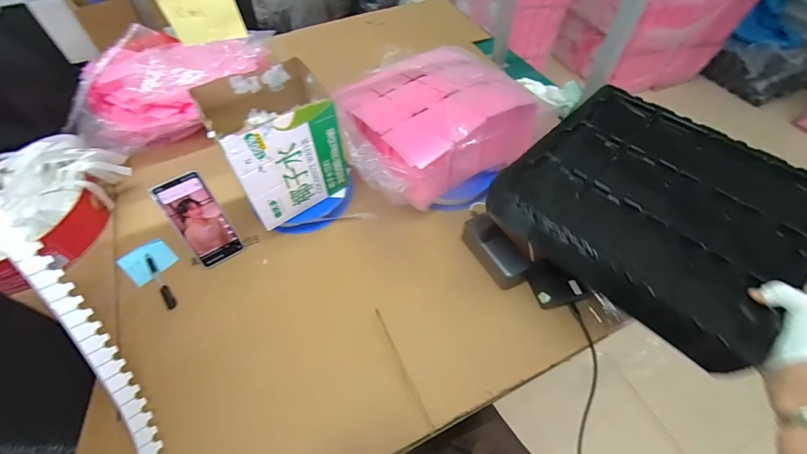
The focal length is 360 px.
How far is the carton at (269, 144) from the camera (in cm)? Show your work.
Edge pixels: (218, 78), (287, 222)
Real size parallel to the image plane ≈ 27.8 cm
Apparent size = √((287 - 218)² + (222 - 78)²) = 160 px
Distance from the camera = focal length × real size / apparent size = 360 × 27.8 / 160 = 62.5 cm
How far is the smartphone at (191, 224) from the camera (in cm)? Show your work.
Edge pixels: (172, 179), (225, 259)
Real size parallel to the image plane ≈ 16.5 cm
Apparent size = √((225 - 172)² + (259 - 179)²) = 96 px
Distance from the camera = focal length × real size / apparent size = 360 × 16.5 / 96 = 61.9 cm
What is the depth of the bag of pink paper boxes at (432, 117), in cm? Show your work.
Edge pixels: (360, 176), (523, 86)
Real size parallel to the image plane ≈ 37.3 cm
Apparent size = √((523 - 360)² + (176 - 86)²) = 186 px
Distance from the camera = focal length × real size / apparent size = 360 × 37.3 / 186 = 72.2 cm
